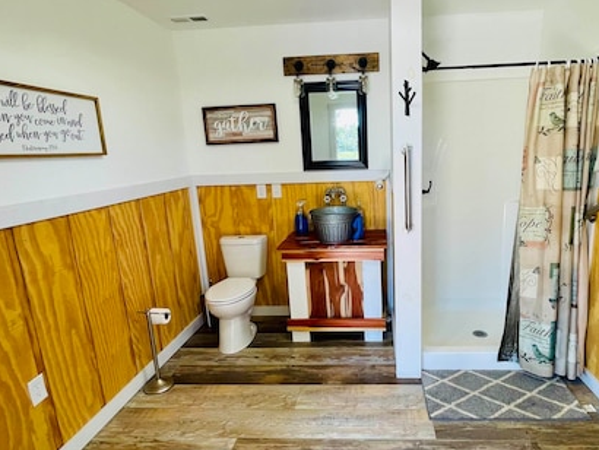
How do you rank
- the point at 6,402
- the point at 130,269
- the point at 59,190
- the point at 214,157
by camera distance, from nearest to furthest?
the point at 6,402 < the point at 59,190 < the point at 130,269 < the point at 214,157

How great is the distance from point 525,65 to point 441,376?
2106 millimetres

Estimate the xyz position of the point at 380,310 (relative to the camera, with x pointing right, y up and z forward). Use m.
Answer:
(0.59, -0.61, 2.51)

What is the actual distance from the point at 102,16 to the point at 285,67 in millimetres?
1096

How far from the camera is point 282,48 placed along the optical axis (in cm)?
272

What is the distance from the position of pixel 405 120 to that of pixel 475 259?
1466 millimetres

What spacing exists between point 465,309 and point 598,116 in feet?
5.43

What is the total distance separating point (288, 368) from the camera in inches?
91.4

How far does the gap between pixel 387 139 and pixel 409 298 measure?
4.15ft

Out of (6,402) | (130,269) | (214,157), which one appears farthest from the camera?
(214,157)

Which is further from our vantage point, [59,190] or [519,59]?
[519,59]

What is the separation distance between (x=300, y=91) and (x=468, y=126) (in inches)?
50.0

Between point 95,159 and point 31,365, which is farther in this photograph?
point 95,159

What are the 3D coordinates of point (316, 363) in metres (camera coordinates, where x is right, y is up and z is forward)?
(0.13, -0.89, 2.35)

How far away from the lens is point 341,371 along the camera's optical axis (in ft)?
7.28

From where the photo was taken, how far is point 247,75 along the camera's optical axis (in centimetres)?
281

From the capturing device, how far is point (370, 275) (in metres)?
2.46

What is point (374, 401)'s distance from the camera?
6.29ft

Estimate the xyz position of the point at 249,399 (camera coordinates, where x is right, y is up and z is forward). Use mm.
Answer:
(-255, -967, 2078)

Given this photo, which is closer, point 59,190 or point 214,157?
point 59,190

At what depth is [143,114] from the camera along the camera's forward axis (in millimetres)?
2502

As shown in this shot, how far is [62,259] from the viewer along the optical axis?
184 centimetres

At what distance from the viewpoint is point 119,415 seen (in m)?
2.11
